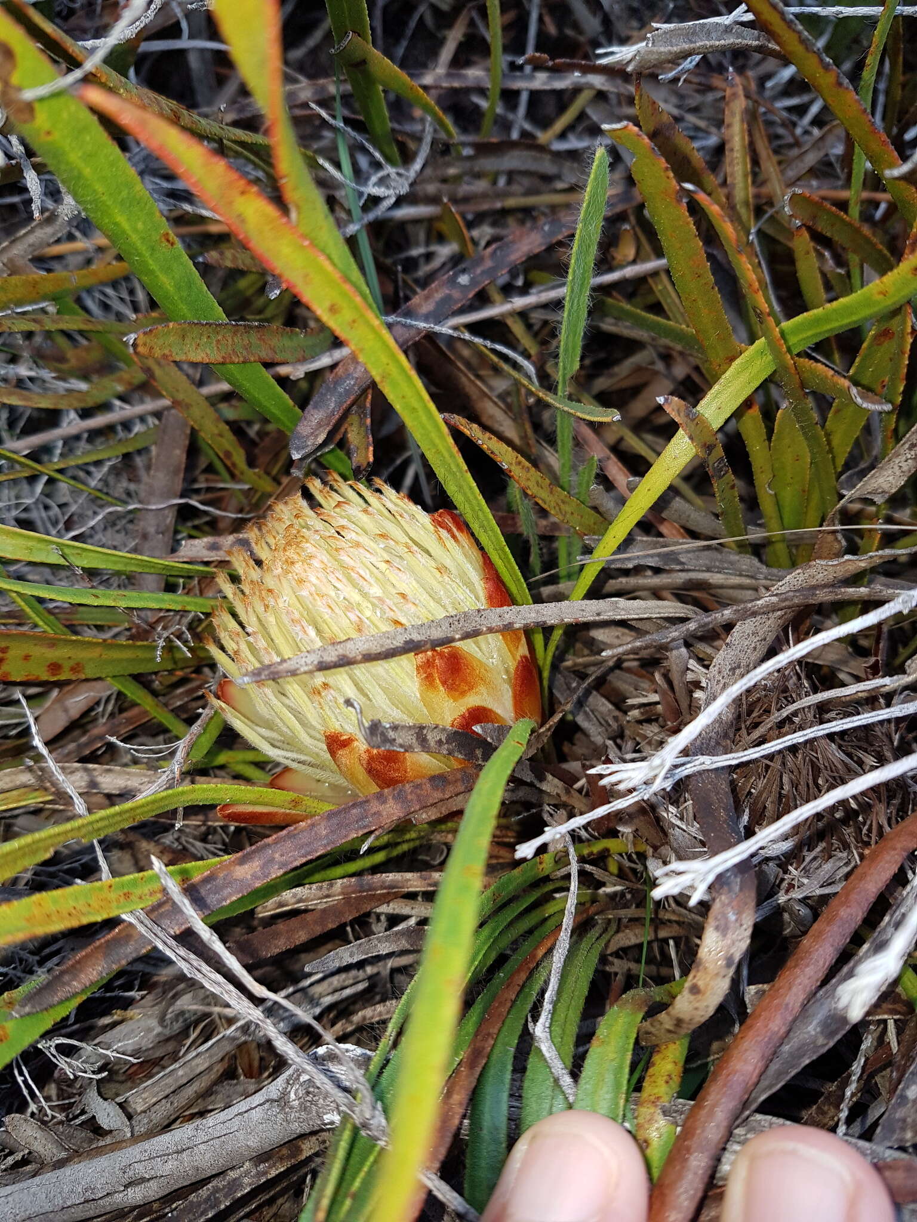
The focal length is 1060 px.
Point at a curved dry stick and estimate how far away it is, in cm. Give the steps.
Location: (724, 820)
Edges: (680, 1036), (794, 571)
Apparent size = √((794 − 680)² + (1036 − 571)²) = 479 px
Actual size ≈ 5.5 cm
Distance from the camera = focal length × actual size / apparent size = 1060 × 5.5 / 479 = 12.2 cm
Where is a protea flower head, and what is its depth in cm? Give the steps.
Location: (342, 602)
Edges: (328, 801), (391, 490)
Apparent size = √((391 − 328)² + (801 − 490)²) = 317 px
Actual size ≈ 4.2 cm
Distance from the camera = focal length × actual size / apparent size = 1060 × 4.2 / 317 = 14.0 cm
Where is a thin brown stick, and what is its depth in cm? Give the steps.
Location: (544, 621)
Edges: (236, 679), (897, 592)
Apparent size = √((897 − 236)² + (679 − 592)²) = 667 px
Actual size ≈ 8.3 cm
Distance from the camera = focal length × actual size / apparent size = 1060 × 8.3 / 667 = 13.2 cm
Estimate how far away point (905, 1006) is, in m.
0.125
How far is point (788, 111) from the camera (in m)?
0.199
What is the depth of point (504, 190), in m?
0.195
